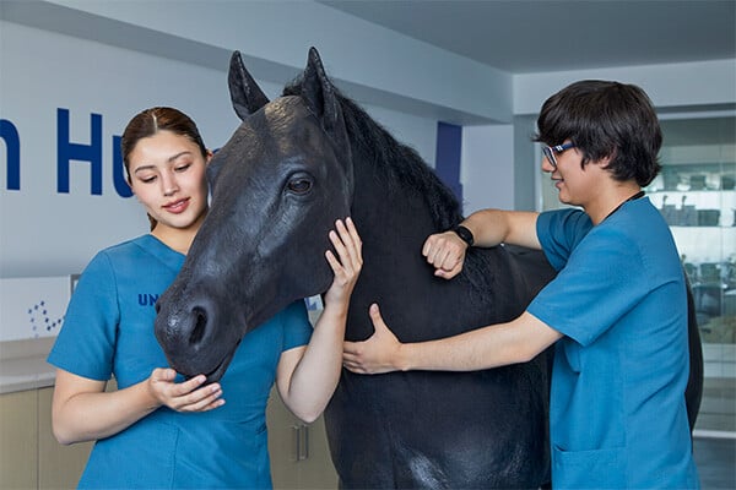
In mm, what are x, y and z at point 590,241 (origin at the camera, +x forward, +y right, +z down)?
(1679, 420, -6)

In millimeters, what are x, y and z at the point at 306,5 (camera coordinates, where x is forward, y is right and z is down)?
(4730, -329, -1275)

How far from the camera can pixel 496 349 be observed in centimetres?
170

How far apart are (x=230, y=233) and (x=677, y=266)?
34.1 inches

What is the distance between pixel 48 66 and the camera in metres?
3.71

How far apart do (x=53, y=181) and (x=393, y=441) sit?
8.12 ft

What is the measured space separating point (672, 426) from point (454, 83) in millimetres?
4964

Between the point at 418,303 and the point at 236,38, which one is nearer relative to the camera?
the point at 418,303

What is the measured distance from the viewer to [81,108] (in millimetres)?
3875

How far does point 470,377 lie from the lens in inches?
72.9

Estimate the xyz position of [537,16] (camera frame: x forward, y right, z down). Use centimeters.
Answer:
(517, 99, -133)

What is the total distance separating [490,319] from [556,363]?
176mm

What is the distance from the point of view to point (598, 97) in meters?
1.74

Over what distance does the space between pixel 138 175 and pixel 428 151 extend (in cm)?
561

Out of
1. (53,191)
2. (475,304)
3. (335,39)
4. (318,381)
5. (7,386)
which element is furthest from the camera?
(335,39)

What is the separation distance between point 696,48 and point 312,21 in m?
2.90

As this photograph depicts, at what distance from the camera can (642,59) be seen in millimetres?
6516

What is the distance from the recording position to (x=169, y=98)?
14.4 feet

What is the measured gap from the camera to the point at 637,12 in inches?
202

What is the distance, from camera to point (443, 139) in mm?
7199

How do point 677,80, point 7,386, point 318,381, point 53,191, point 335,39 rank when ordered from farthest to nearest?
point 677,80 > point 335,39 > point 53,191 > point 7,386 > point 318,381

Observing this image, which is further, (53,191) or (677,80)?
(677,80)

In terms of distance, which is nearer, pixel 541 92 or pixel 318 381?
pixel 318 381
